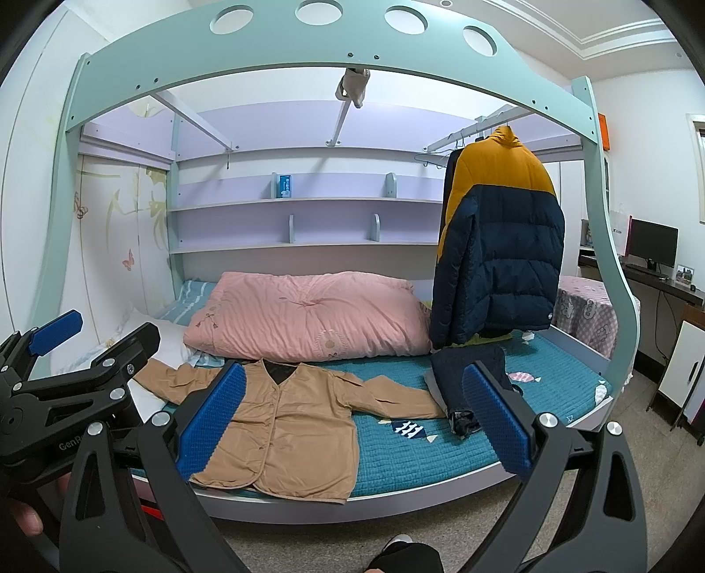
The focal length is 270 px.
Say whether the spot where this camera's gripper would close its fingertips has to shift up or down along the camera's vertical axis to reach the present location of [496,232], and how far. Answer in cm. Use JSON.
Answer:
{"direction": "up", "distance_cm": 23.6}

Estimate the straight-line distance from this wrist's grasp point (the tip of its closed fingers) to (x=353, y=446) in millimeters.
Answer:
554

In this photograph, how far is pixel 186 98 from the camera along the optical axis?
45.54 inches

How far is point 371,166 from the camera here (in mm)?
1498

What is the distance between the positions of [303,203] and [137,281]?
1016 mm

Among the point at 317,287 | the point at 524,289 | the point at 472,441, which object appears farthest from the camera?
the point at 317,287

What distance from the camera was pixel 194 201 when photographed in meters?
1.40

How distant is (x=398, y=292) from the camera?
1170 millimetres

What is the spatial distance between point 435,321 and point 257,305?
0.68 m

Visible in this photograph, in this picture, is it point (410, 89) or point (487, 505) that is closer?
point (487, 505)

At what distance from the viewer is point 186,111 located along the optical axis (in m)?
0.64

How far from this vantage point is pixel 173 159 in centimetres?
125.3

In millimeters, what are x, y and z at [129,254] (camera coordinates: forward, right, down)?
(980, -1073, -172)

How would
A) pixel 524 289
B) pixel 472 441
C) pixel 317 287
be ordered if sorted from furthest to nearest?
pixel 317 287 > pixel 524 289 > pixel 472 441

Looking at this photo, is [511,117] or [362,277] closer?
[511,117]

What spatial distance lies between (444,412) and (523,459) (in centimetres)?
72.2

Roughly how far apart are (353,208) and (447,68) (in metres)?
1.07

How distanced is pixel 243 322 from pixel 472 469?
0.89 m

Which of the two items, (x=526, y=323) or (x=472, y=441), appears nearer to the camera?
(x=472, y=441)

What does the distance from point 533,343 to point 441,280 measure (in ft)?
2.20

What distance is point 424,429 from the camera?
0.65 m

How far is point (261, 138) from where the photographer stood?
1332 mm

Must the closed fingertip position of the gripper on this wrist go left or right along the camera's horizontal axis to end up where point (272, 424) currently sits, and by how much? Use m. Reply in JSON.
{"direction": "left", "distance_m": 0.209}

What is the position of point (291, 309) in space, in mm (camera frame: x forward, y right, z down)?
(1028, -233, 71)

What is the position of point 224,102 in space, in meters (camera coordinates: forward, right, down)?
(1.221, -0.771, -1.129)

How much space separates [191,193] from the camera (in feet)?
4.53

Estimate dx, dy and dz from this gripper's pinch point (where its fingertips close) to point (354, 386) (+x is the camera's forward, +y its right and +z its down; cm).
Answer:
(66.0, 0.5, 25.1)
